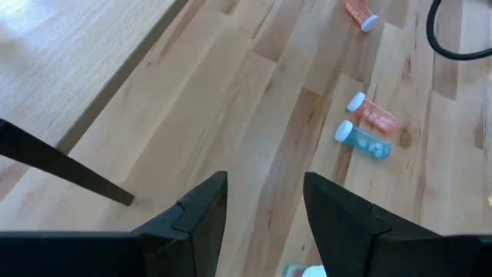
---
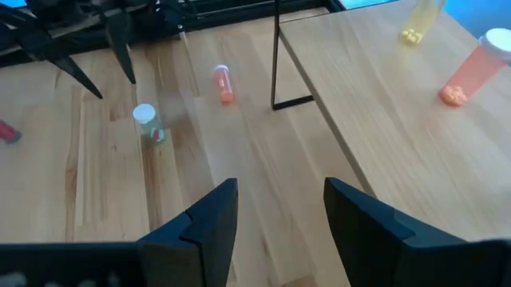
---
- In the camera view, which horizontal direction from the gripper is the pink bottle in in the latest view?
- Right
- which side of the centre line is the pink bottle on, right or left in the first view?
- Right
